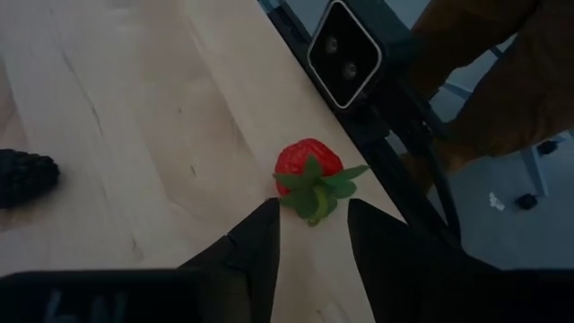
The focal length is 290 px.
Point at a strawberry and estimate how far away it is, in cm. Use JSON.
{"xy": [311, 176], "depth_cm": 12.2}
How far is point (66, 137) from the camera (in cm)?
13.5
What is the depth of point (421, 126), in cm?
14.2
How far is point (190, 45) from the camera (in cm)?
17.7
